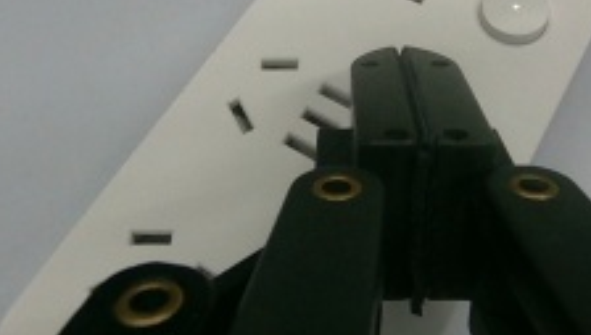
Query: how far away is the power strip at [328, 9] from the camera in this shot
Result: approximately 123 mm
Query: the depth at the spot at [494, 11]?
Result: approximately 116 mm
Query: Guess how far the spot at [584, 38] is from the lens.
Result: approximately 112 mm
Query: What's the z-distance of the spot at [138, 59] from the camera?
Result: approximately 160 mm
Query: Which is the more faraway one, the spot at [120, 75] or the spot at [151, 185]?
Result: the spot at [120, 75]
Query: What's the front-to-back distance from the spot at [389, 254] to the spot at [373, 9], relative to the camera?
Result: approximately 39 mm
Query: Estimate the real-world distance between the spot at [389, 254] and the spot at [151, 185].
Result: approximately 51 mm
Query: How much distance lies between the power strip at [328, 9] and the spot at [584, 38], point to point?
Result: approximately 55 mm
